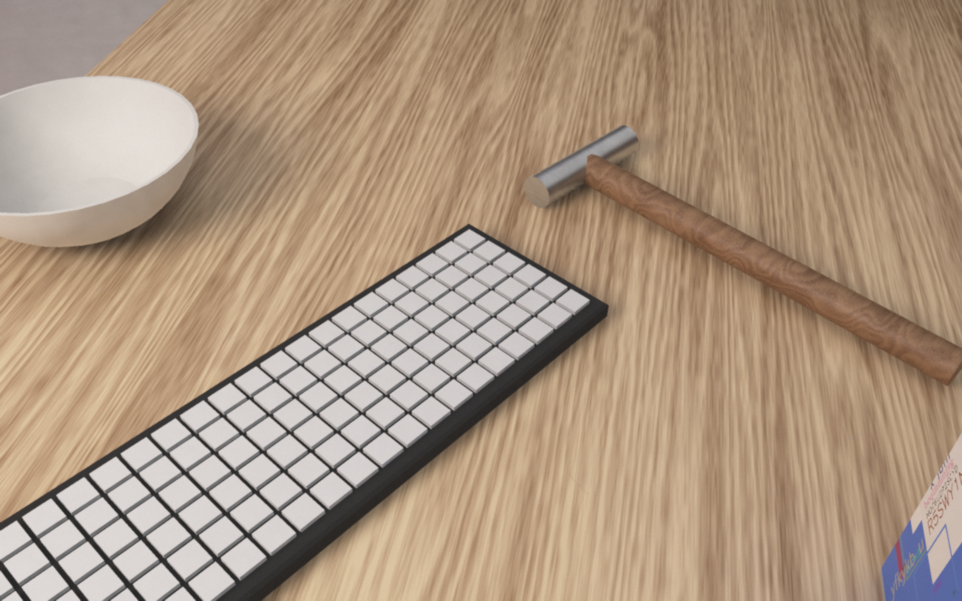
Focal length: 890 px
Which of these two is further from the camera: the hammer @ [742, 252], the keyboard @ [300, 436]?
hammer
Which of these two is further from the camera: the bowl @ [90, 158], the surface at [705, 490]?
bowl @ [90, 158]
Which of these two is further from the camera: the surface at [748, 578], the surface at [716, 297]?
surface at [716, 297]
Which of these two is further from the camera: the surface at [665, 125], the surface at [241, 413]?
surface at [665, 125]
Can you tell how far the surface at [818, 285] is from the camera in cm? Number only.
59.6
